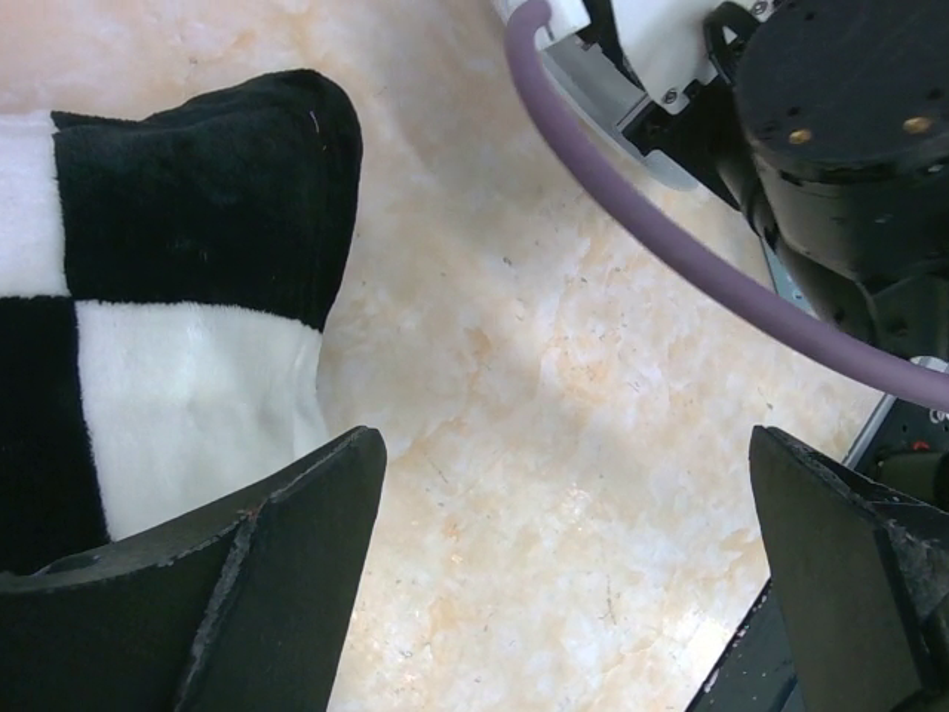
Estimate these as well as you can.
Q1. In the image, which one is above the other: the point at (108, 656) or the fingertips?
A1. the fingertips

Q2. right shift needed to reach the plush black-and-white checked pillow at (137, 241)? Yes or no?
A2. no

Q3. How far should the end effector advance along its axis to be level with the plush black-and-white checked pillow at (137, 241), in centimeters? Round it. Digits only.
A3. 7

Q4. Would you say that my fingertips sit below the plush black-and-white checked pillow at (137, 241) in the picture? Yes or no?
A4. yes

